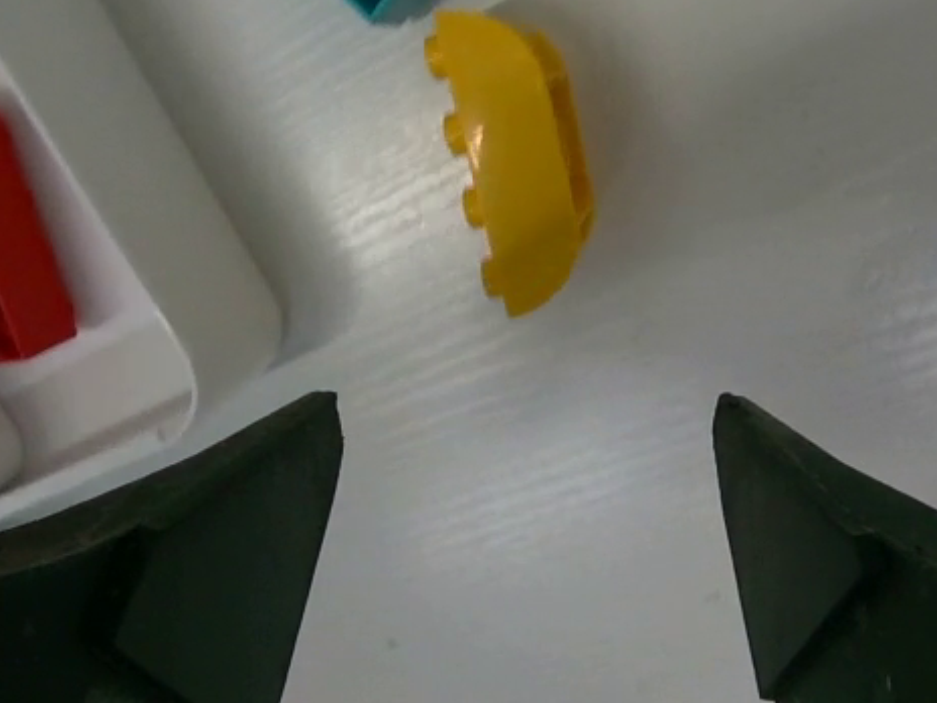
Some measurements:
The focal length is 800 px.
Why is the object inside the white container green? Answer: The object inside the white container is actually red, not green.
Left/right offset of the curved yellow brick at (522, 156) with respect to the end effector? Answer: 1 millimetre left
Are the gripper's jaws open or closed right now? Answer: The gripper is open, with a wide gap between its two dark fingers.
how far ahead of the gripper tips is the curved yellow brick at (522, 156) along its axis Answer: ~44 millimetres
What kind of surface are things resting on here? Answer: They are on a smooth, pale, slightly shiny surface that looks white or light grey.
